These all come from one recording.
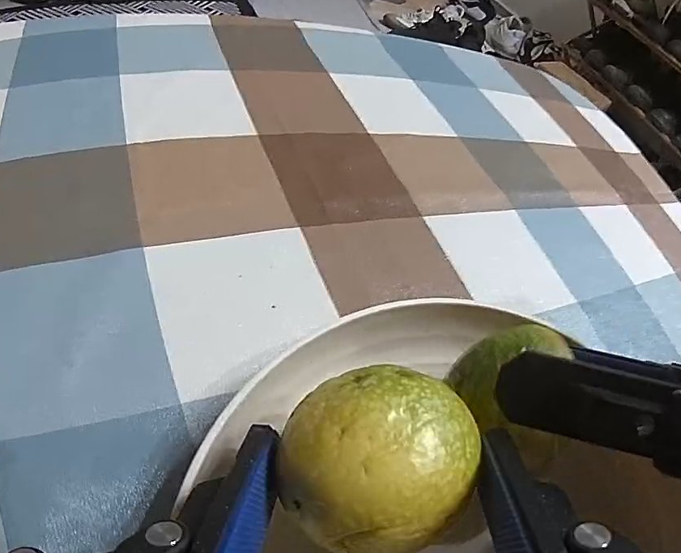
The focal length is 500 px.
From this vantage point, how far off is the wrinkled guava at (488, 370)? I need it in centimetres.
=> Approx. 15.1cm.
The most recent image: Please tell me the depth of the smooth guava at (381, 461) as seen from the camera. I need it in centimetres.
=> Approx. 10.6cm.
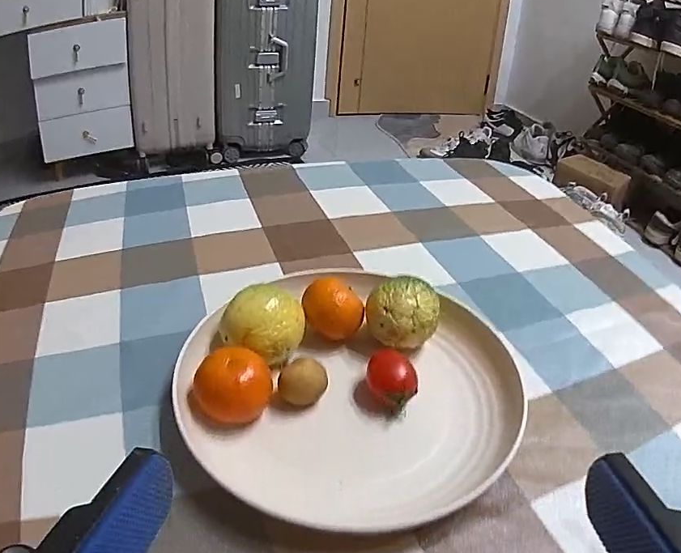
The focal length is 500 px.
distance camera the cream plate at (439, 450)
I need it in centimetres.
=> Approx. 29.2cm.
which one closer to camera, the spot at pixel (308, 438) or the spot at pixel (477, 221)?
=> The spot at pixel (308, 438).
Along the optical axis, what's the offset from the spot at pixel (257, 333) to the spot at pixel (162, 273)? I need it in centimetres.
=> Approx. 12.2cm.
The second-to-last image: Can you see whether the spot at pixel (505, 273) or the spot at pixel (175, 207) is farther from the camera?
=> The spot at pixel (505, 273).
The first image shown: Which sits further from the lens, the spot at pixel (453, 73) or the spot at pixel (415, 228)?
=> The spot at pixel (453, 73).
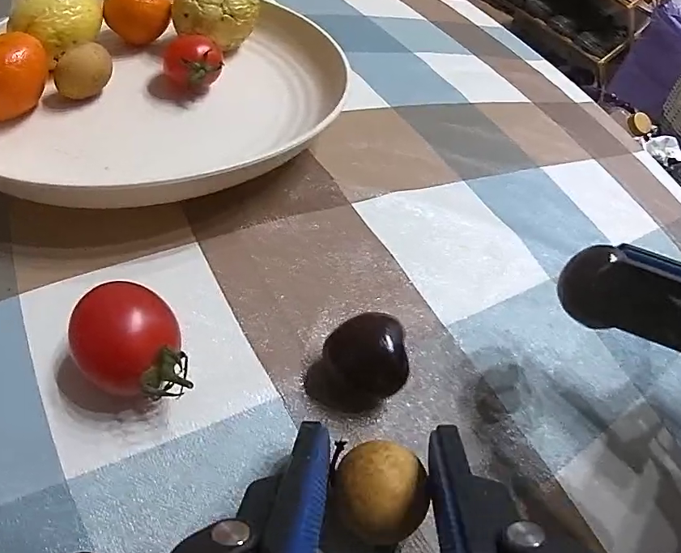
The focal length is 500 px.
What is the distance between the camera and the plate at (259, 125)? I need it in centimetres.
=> Approx. 24.7cm.
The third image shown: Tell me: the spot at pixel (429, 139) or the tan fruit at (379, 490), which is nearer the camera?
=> The tan fruit at (379, 490).
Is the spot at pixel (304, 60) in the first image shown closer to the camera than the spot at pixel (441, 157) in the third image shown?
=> No.
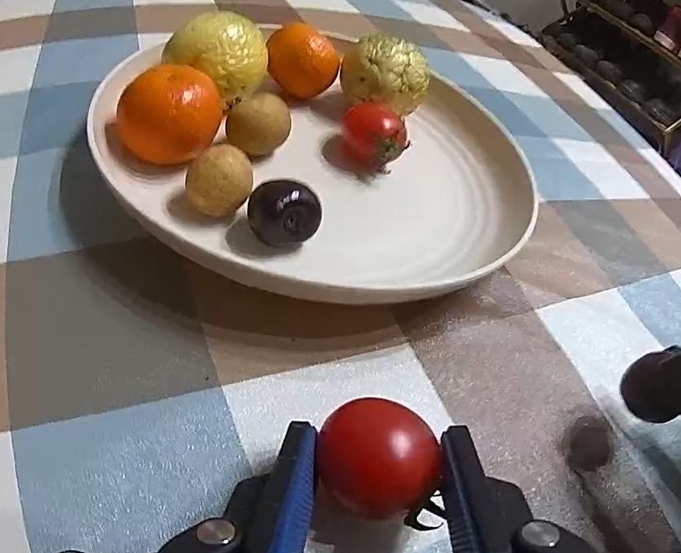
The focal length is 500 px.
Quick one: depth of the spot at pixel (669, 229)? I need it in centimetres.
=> Approx. 33.3cm.
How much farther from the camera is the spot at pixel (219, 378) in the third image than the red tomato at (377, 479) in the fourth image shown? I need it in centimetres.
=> 3.7cm.
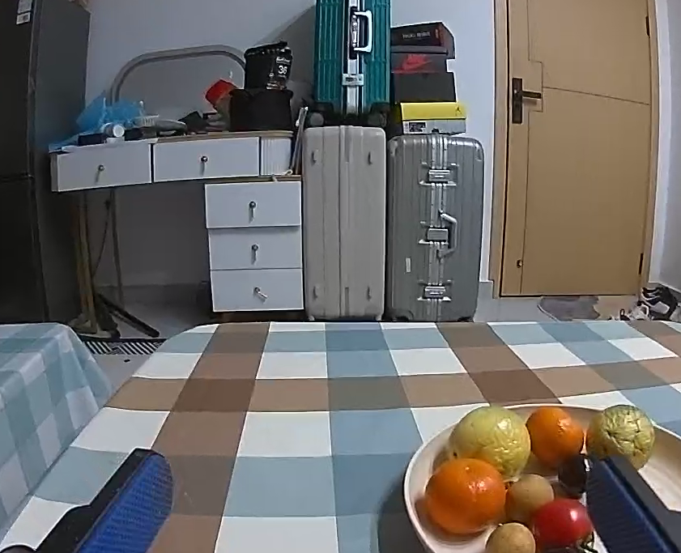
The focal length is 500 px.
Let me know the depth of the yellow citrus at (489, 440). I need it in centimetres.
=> Approx. 29.1cm.
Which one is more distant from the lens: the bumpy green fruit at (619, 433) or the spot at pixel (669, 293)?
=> The spot at pixel (669, 293).
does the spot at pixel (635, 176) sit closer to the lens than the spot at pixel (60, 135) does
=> No.
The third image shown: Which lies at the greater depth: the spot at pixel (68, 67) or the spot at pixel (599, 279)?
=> The spot at pixel (68, 67).
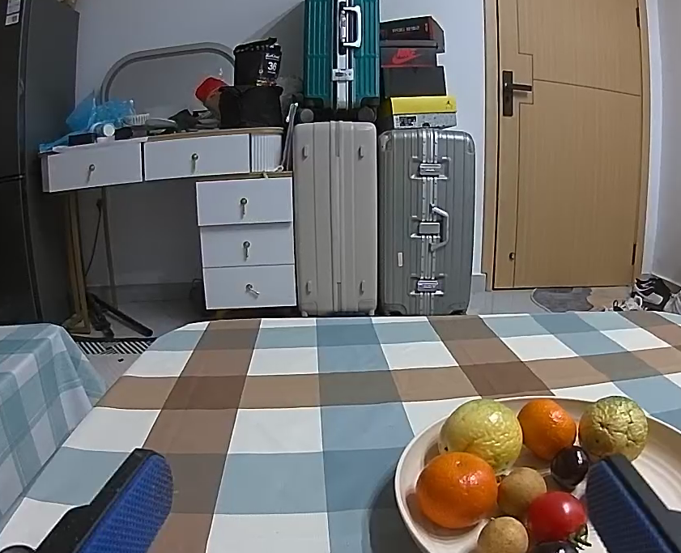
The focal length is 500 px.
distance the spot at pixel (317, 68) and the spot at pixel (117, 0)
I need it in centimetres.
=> Approx. 135.1cm.
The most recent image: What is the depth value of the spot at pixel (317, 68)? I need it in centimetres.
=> Approx. 194.6cm.
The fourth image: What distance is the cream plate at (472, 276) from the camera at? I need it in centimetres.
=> Approx. 17.9cm.
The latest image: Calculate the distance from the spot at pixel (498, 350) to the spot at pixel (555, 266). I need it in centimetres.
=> Approx. 244.2cm.
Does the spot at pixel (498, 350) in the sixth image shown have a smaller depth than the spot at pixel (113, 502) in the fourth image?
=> No.
